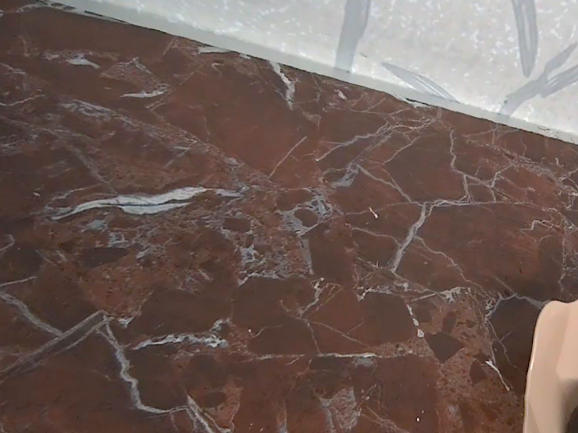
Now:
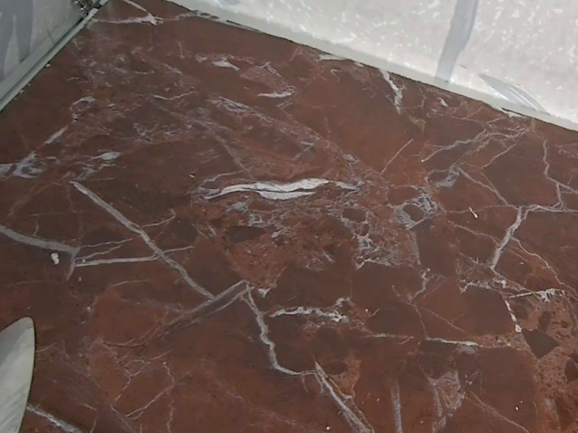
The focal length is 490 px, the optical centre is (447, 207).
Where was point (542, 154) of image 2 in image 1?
[449, 145]
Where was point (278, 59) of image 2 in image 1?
[148, 54]
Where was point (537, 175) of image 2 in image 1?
[443, 168]
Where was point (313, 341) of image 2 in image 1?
[185, 372]
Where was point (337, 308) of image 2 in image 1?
[215, 332]
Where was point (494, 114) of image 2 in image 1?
[398, 105]
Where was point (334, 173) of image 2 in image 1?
[214, 179]
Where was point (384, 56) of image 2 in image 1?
[276, 46]
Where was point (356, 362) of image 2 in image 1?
[237, 391]
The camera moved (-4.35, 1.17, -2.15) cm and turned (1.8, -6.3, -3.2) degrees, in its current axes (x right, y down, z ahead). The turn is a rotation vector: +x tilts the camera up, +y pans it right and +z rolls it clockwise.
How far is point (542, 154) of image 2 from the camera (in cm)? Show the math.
Same point in image 1: (449, 145)
Lens distortion: small
Without the rotation = (449, 145) rotated by (-1.8, 6.3, 3.2) degrees = (506, 162)
Parallax in x = 506 − 542 = -36 px
Pixels from centre = 506 − 447 = 59 px
Depth = (focal length × move right − pixels from centre × move ahead) / parallax = (490 × (-4.35) − 59 × (-2.15)) / (-36) = (-2131.5 − (-126.85)) / (-36) = -2004.65 / (-36) = 55.7 cm
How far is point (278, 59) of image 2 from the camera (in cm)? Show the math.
Same point in image 1: (148, 54)
Lens distortion: small, but non-square pixels can throw off triangulation
Depth ≈ 51.0 cm
